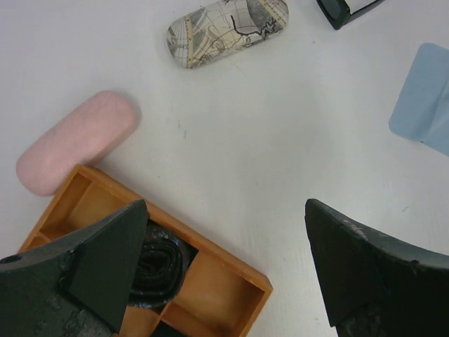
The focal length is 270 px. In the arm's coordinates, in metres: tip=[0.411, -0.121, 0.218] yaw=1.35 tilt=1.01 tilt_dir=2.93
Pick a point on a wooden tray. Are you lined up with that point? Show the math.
Wooden tray: pixel (223, 295)
Going straight down, the gripper lands at: (229, 204)
Error right in the image ≈ -0.008 m
Error up in the image ≈ -0.110 m
Image right, in the arm's axes = (cos(yaw), sin(yaw)) = (cos(1.35), sin(1.35)) = (0.219, 0.976)
Image up, in the arm's axes = (-sin(yaw), cos(yaw)) = (-0.976, 0.219)
Move = error right × image right + error up × image up = -0.008 × (0.219, 0.976) + (-0.110) × (-0.976, 0.219) = (0.106, -0.032) m
Target = tip + move = (0.411, -0.121) + (0.106, -0.032) = (0.517, -0.153) m
Distance to move = √(0.106² + (-0.032)²) = 0.111 m
Lined up (within 0.02 m)? 0.111 ≥ 0.02, so no
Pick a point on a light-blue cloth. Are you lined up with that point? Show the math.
Light-blue cloth: pixel (419, 117)
Going straight down, the gripper lands at: (229, 204)
Error right in the image ≈ 0.250 m
Error up in the image ≈ 0.110 m
Image right, in the arm's axes = (cos(yaw), sin(yaw)) = (cos(1.35), sin(1.35)) = (0.219, 0.976)
Image up, in the arm's axes = (-sin(yaw), cos(yaw)) = (-0.976, 0.219)
Move = error right × image right + error up × image up = 0.250 × (0.219, 0.976) + 0.110 × (-0.976, 0.219) = (-0.053, 0.268) m
Target = tip + move = (0.411, -0.121) + (-0.053, 0.268) = (0.358, 0.147) m
Distance to move = √((-0.053)² + 0.268²) = 0.273 m
Lined up (within 0.02 m)? 0.273 ≥ 0.02, so no
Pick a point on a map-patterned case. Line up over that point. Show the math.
Map-patterned case: pixel (228, 26)
Going straight down, the gripper lands at: (229, 204)
Error right in the image ≈ 0.001 m
Error up in the image ≈ 0.214 m
Image right, in the arm's axes = (cos(yaw), sin(yaw)) = (cos(1.35), sin(1.35)) = (0.219, 0.976)
Image up, in the arm's axes = (-sin(yaw), cos(yaw)) = (-0.976, 0.219)
Move = error right × image right + error up × image up = 0.001 × (0.219, 0.976) + 0.214 × (-0.976, 0.219) = (-0.209, 0.048) m
Target = tip + move = (0.411, -0.121) + (-0.209, 0.048) = (0.202, -0.073) m
Distance to move = √((-0.209)² + 0.048²) = 0.214 m
Lined up before moving (within 0.02 m)? 0.214 ≥ 0.02, so no
